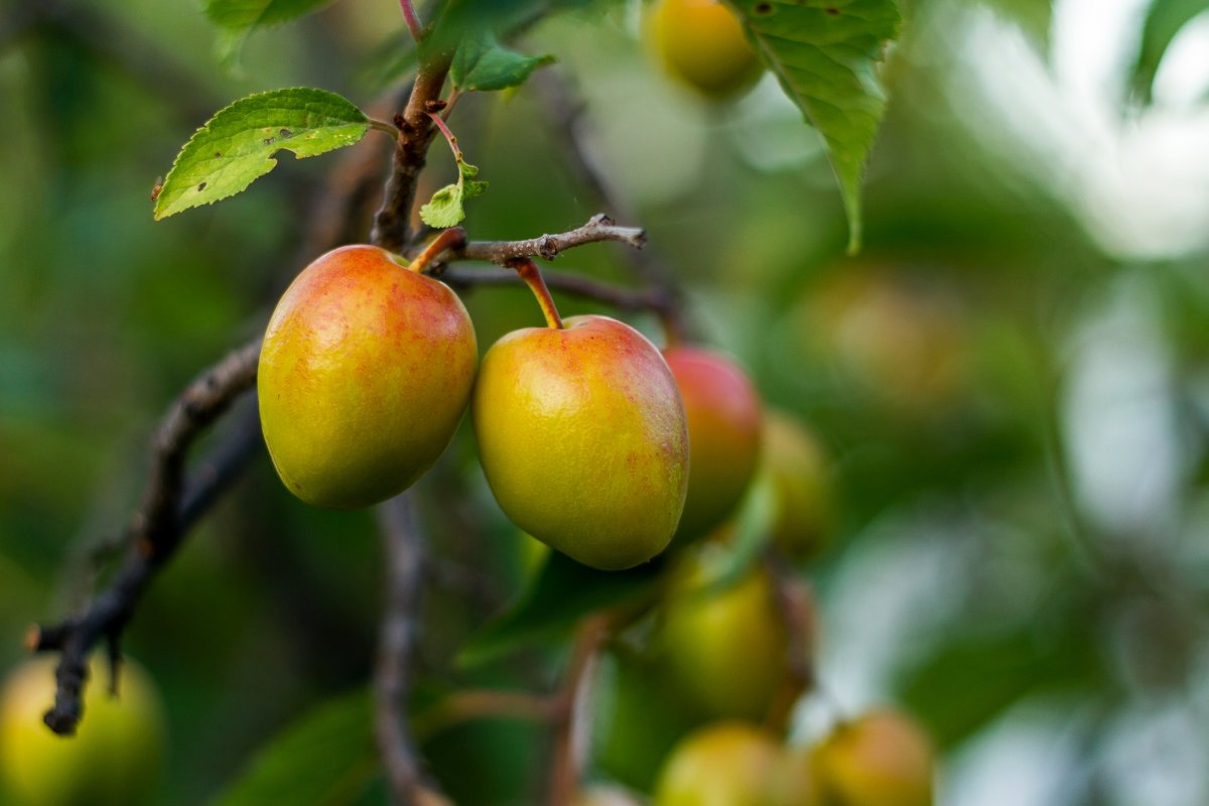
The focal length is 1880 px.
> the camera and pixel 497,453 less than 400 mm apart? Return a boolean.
true
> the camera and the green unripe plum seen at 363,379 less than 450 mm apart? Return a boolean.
true
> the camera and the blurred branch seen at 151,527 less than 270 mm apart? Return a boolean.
false
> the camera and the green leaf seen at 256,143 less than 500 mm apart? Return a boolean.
true
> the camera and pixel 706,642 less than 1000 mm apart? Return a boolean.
true
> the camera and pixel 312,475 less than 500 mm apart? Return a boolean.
true
